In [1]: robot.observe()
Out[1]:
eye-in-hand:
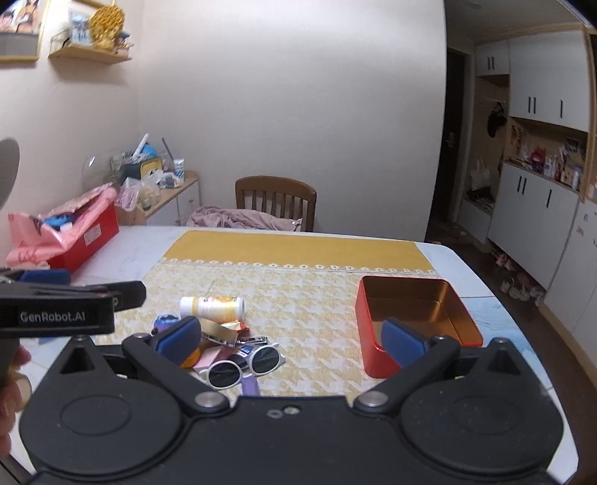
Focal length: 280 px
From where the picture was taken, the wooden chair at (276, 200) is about 138.9 centimeters away.
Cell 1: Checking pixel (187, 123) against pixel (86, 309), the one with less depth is pixel (86, 309).
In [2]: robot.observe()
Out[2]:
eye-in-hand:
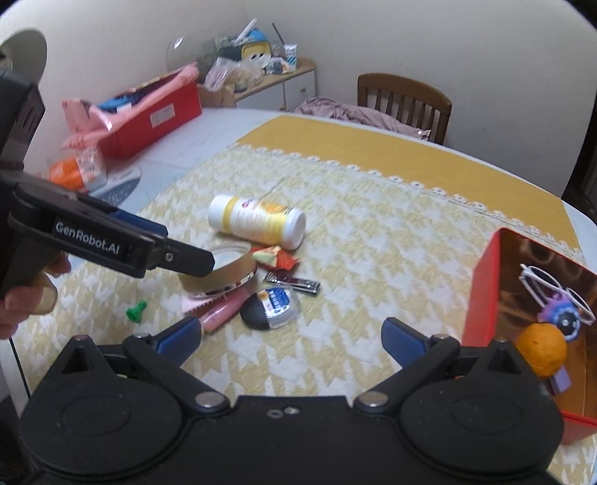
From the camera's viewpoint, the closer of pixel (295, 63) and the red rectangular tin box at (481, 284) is the red rectangular tin box at (481, 284).
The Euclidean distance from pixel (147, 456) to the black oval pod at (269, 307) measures 20.9 centimeters.
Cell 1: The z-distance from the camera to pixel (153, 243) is 72.6 centimeters.
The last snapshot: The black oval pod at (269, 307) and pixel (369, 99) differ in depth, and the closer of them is the black oval pod at (269, 307).
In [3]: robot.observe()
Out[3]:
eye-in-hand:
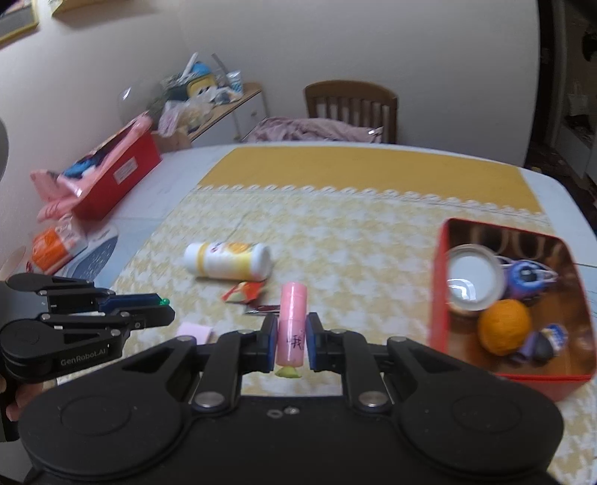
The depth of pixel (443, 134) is 103.7 centimeters.
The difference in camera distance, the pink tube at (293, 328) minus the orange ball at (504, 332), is -4.8 centimeters.
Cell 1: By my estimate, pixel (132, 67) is 101.5 centimeters from the camera.
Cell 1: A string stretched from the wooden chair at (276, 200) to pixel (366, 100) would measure 68.8 centimeters.
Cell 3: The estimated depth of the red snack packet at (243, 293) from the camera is 30.9 centimeters.
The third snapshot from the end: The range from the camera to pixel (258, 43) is 105.8 centimeters.
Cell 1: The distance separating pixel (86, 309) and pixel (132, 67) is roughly 154.5 centimeters.
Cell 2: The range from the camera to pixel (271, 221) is 28.4 centimeters.
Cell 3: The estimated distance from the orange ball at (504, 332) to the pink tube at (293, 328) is 19.4 centimeters.
